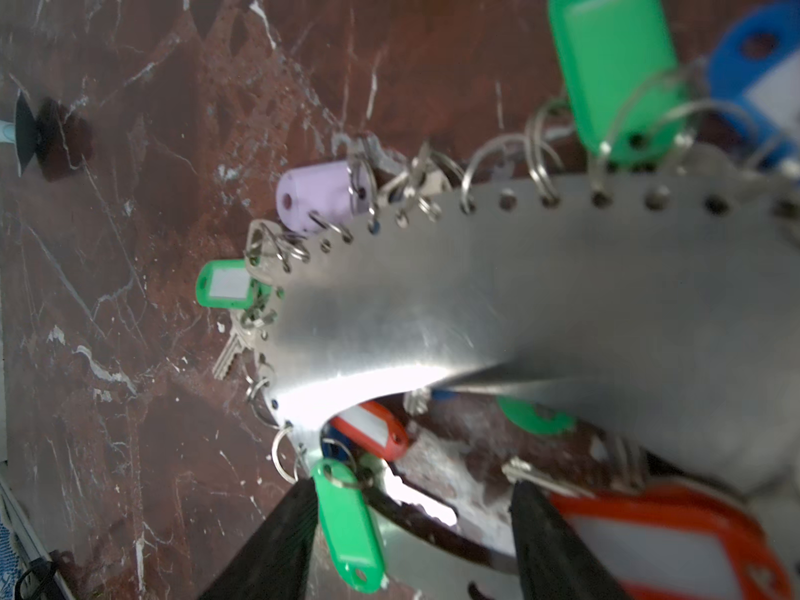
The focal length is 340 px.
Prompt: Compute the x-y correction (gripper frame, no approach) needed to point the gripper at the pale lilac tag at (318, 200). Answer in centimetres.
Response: Left: 3.2 centimetres, then up: 6.3 centimetres.

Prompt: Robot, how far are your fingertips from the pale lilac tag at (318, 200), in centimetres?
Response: 9.7 centimetres.

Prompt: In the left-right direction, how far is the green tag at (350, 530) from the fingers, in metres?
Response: Left: 0.020 metres.

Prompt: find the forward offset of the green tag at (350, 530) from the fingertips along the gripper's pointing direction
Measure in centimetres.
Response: 1.2 centimetres.

